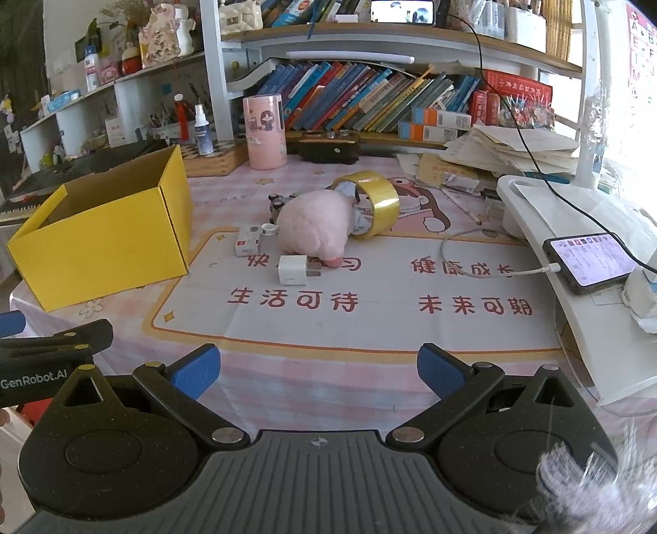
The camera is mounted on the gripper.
* **range to the spot at [189, 111] (millimeters):** 837
* **lens-to-spot at [311, 217] distance (millimeters):** 315
* **the spot at [313, 385] z distance from camera (millimeters):** 232
* **the spot at [313, 385] distance from the spot at [390, 49] (millimeters):** 822
* **the spot at [149, 284] or the spot at [390, 49] nearer camera:** spot at [149, 284]
* **farther target (the spot at [296, 23], the spot at [251, 257]):** spot at [296, 23]
* **the spot at [251, 257]–the spot at [149, 284] distance (millimeters):** 135
